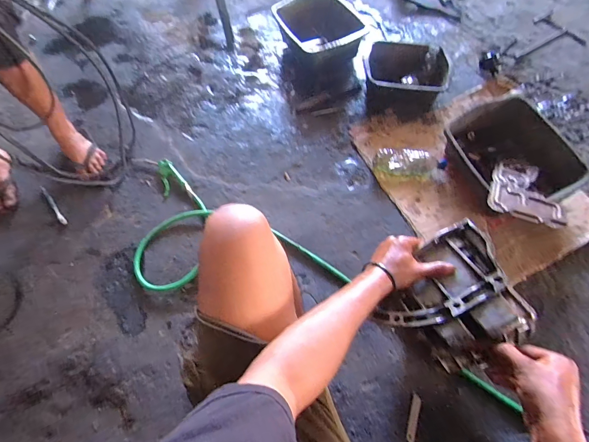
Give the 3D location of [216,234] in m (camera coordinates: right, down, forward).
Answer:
(-0.109, 0.019, 0.447)

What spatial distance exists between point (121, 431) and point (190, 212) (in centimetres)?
58.6

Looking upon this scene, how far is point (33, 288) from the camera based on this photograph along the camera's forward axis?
0.894m

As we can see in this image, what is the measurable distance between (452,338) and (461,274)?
0.362ft

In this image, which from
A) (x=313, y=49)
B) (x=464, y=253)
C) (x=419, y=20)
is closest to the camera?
(x=464, y=253)

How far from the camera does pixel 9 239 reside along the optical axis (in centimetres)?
96.4

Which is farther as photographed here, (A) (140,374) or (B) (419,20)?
(B) (419,20)

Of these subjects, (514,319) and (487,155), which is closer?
(514,319)

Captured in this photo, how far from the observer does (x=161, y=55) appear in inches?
53.09

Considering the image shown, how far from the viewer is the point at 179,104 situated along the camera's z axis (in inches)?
48.16

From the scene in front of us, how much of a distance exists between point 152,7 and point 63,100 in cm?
64.5

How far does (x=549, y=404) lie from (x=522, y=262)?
640 mm

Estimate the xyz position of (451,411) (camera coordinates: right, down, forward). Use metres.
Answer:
(0.366, 0.445, 0.762)

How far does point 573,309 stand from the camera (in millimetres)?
835

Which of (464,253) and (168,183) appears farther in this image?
(168,183)

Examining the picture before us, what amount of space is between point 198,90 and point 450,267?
1119 millimetres

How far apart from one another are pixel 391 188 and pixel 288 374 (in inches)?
30.15

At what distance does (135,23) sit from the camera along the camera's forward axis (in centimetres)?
145.0

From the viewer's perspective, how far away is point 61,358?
0.825 metres

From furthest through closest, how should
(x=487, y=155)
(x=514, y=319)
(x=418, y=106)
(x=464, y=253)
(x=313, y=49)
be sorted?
(x=313, y=49)
(x=418, y=106)
(x=487, y=155)
(x=464, y=253)
(x=514, y=319)

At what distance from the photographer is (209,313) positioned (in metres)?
0.438

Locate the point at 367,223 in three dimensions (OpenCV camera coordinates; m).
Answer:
(0.224, 0.008, 0.991)

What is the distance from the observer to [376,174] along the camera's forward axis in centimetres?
103.3
